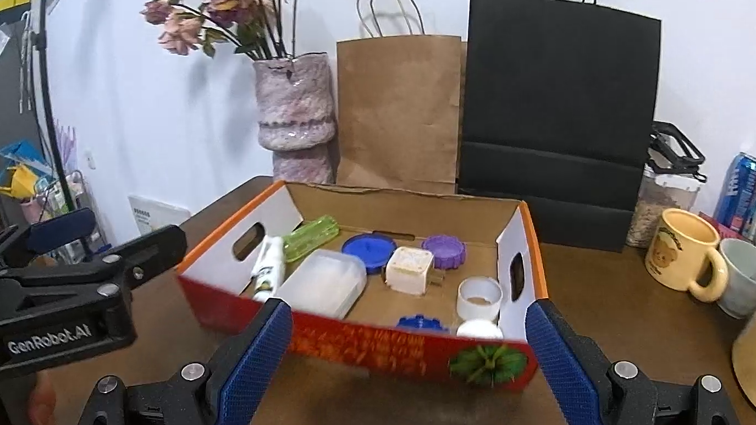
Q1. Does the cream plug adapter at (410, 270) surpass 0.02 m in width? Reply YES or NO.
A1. YES

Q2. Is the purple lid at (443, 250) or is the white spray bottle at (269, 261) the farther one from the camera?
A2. the purple lid

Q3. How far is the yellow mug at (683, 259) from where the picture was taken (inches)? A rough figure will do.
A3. around 12 in

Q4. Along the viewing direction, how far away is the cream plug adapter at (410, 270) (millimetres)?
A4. around 334 mm

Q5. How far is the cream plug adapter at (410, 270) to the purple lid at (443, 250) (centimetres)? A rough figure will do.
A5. around 6 cm

